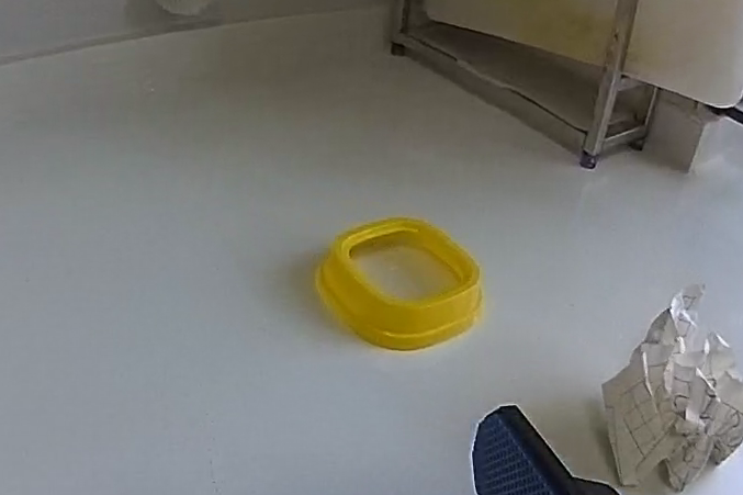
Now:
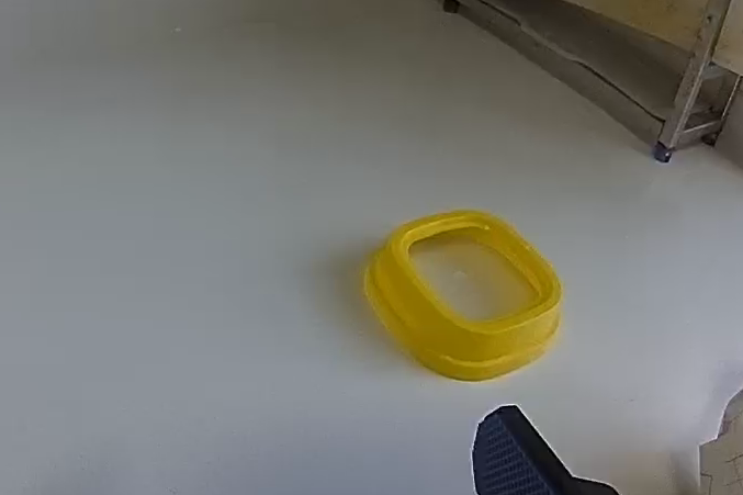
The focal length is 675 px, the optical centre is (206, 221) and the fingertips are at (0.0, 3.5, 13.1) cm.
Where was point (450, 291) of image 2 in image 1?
[386, 281]
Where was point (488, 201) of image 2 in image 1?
[420, 209]
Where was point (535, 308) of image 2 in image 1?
[458, 288]
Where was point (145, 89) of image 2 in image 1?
[129, 139]
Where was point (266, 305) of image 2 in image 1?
[233, 303]
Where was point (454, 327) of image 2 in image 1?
[391, 307]
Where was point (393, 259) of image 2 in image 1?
[337, 260]
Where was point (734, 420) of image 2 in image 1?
[632, 361]
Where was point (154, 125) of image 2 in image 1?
[138, 169]
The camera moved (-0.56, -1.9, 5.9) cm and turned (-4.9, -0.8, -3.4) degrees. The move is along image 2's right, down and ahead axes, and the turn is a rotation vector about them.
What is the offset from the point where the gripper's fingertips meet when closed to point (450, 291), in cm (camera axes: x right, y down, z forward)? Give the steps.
Match in image 1: (386, 281)
Lens distortion: too large to triangulate
Depth ≈ 24.5 cm
Right of the camera ≈ 9.3 cm
Down from the camera ≈ 2.7 cm
Offset = (right, down, depth) − fingertips = (9.3, 2.7, 24.5) − (0.0, 3.5, 13.1) = (9.3, -0.8, 11.4) cm
If I closed now, would that point be between the fingertips? no
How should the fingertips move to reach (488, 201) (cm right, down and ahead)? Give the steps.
Match in image 1: (420, 209)
Lens distortion: too large to triangulate
Depth ≈ 29.4 cm
Right of the camera ≈ 13.1 cm
Down from the camera ≈ -0.9 cm
Offset = (right, down, depth) − fingertips = (13.1, -0.9, 29.4) − (0.0, 3.5, 13.1) = (13.1, -4.4, 16.3) cm
If I closed now, would that point be between the fingertips? no
